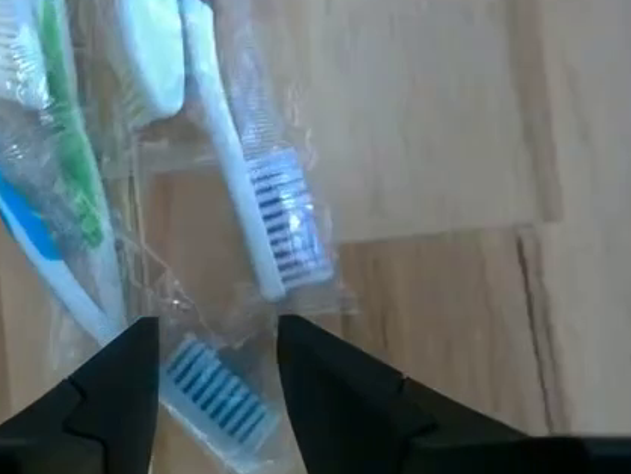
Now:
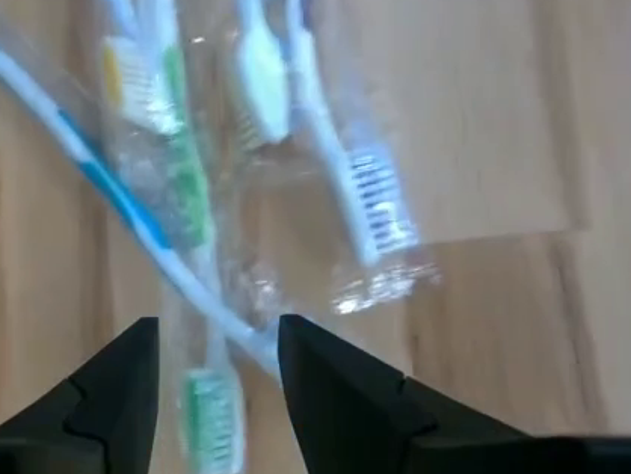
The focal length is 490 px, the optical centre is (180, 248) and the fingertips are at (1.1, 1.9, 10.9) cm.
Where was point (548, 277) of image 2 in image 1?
[511, 274]
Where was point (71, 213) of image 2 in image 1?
out of view
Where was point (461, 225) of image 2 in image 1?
[403, 220]
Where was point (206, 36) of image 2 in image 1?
out of view
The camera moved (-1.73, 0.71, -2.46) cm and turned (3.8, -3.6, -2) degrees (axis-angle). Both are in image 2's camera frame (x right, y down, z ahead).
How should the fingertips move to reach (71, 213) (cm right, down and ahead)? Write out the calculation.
In image 1: out of view, so can't triangulate
Depth by eye ≈ 15.7 cm
Right of the camera = (x - centre x) · depth / focal length = (71 - 180) · 15.7 / 490 = -3.5 cm
Down from the camera = (y - centre y) · depth / focal length = (213 - 248) · 15.7 / 490 = -1.1 cm
Offset = (right, down, depth) - fingertips = (-3.5, -1.1, 15.7) - (1.1, 1.9, 10.9) = (-4.6, -3.0, 4.8) cm
Would closing now pinch that exact spot? no
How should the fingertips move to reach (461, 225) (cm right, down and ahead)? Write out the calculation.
In image 1: (403, 220)
Lens distortion: small
With the camera's turn undone = (403, 220) rotated by (-3.8, 3.6, 2) degrees = (441, 261)
Shift in y = 261 - 225 = 36 px
Pixels from centre = 261 - 248 = 13 px
Depth = (focal length · move down - pixels from centre · move ahead) / shift = (490 · 0.71 - 13 · (-2.46)) / 36 = (347.9 - (-31.98)) / 36 = 379.88 / 36 = 10.6 cm
Right of the camera = (x - centre x) · depth / focal length = (461 - 180) · 10.6 / 490 = 6.1 cm
Down from the camera = (y - centre y) · depth / focal length = (225 - 248) · 10.6 / 490 = -0.5 cm
Offset = (right, down, depth) - fingertips = (6.1, -0.5, 10.6) - (1.1, 1.9, 10.9) = (5.0, -2.4, -0.3) cm
Would closing now pinch that exact spot? no
